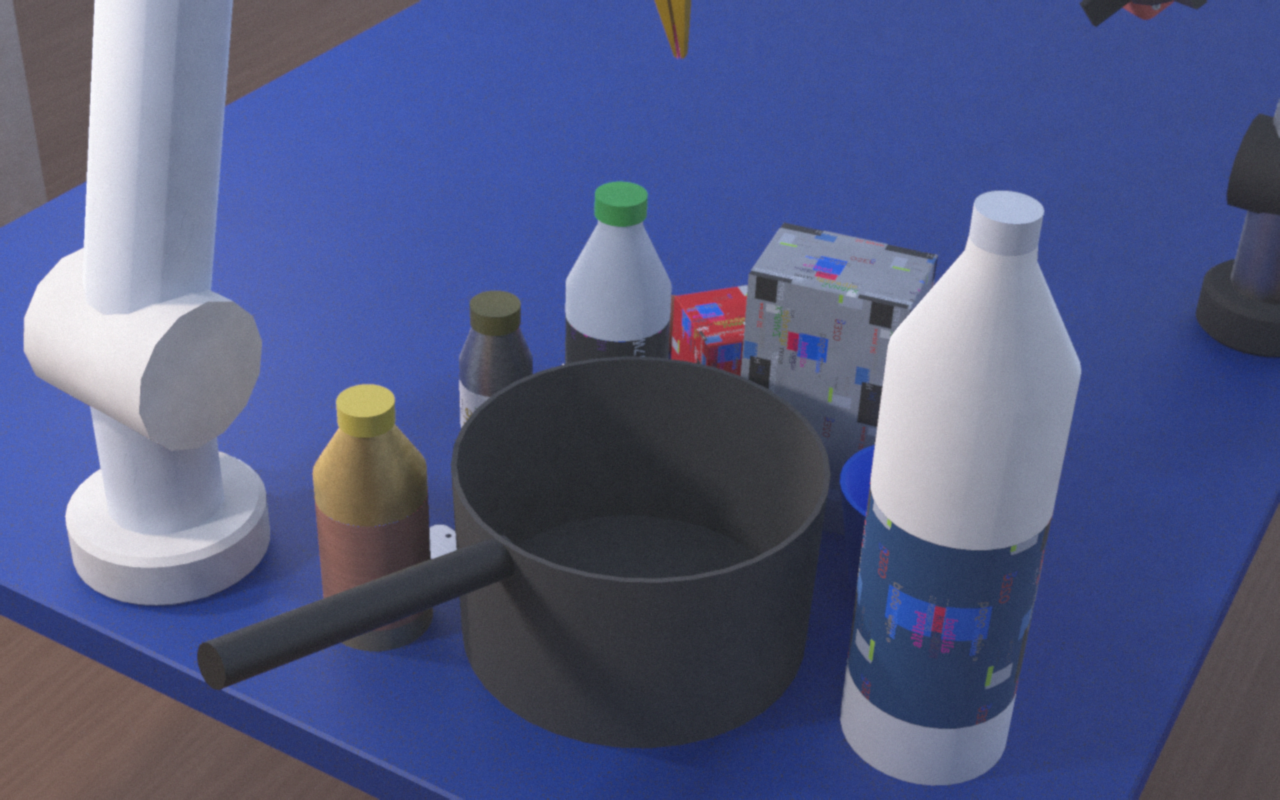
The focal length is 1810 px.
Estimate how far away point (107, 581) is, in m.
1.016
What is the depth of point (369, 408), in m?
0.934
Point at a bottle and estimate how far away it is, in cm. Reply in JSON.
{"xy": [960, 506], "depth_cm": 82.9}
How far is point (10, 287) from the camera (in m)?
1.301
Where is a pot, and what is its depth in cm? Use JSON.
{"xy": [616, 509], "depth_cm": 109.5}
